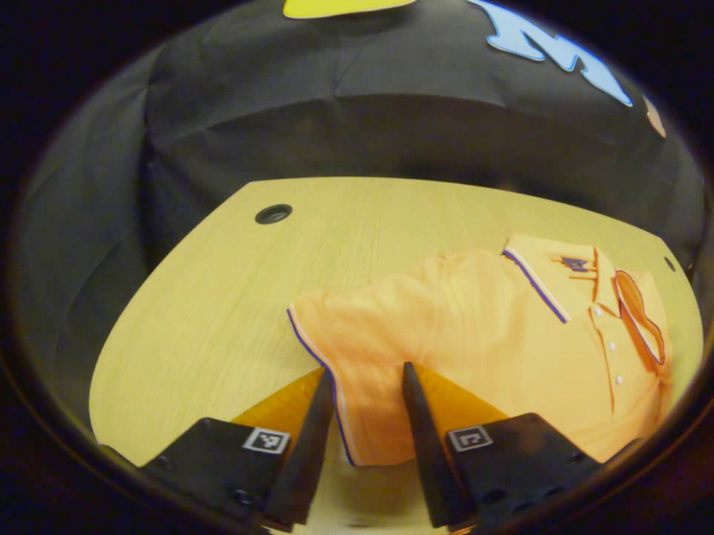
What's the 3D distance the light wooden table located at (219, 297) to the orange polo shirt located at (487, 334)? Round it.
It's about 25cm.
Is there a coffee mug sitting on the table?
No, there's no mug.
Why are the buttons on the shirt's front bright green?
They're white, not green.
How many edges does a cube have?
A cube has twelve edges.
Ranking the orange polo shirt located at (487, 334) and the light wooden table located at (219, 297) by distance from the camera, which comes out farther?
The farther one is the light wooden table.
Which of the spot at pixel (337, 402) and the spot at pixel (392, 353) is at the greater distance from the camera?
The spot at pixel (392, 353) sits farther back.
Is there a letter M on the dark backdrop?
Yes, a light blue M is on the dark backdrop.
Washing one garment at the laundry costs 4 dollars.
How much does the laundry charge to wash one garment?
The laundry charges 4 dollars to wash one garment.
